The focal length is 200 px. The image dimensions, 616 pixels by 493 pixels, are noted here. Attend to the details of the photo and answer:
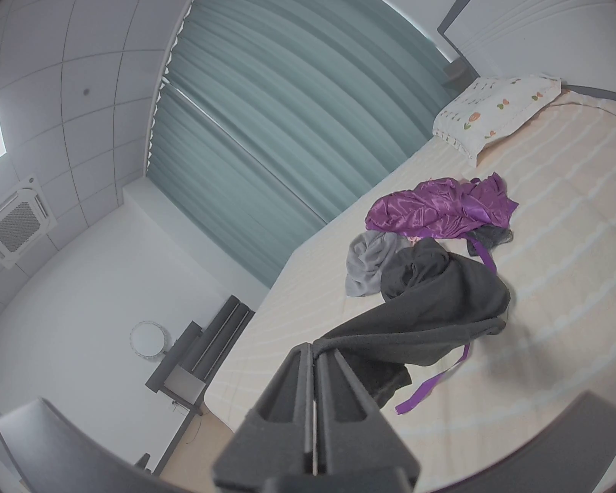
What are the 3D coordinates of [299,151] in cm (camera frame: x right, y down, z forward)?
(-7.2, -83.2, 162.6)

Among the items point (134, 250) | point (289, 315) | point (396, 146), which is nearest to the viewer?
point (289, 315)

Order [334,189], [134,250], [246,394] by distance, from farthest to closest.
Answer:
[134,250]
[334,189]
[246,394]

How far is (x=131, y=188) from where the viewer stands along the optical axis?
2329 millimetres

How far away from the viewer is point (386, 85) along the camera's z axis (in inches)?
42.95

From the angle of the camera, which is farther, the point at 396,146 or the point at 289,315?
the point at 396,146

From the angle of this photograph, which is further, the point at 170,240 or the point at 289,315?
the point at 170,240

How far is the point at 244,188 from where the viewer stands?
207.0 cm

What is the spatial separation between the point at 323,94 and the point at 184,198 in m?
2.357

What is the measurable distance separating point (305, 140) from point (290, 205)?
0.682 m

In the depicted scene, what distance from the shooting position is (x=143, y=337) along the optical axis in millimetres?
1995

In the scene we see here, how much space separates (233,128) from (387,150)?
56.27 inches

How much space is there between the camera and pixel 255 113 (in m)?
1.516

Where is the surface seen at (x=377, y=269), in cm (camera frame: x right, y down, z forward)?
(18.6, 6.2, 51.1)

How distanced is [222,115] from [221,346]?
267.3cm

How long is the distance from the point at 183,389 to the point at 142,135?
3397 mm

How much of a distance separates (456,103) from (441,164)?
43.7cm

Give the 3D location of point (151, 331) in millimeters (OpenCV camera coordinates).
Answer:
(-2098, 1138, 2091)

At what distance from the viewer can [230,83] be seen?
1.388 m

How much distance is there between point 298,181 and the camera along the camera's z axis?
180.8 centimetres

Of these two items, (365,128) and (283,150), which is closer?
(365,128)

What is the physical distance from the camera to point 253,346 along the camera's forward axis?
93.2cm

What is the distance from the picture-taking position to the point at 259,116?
1526 millimetres
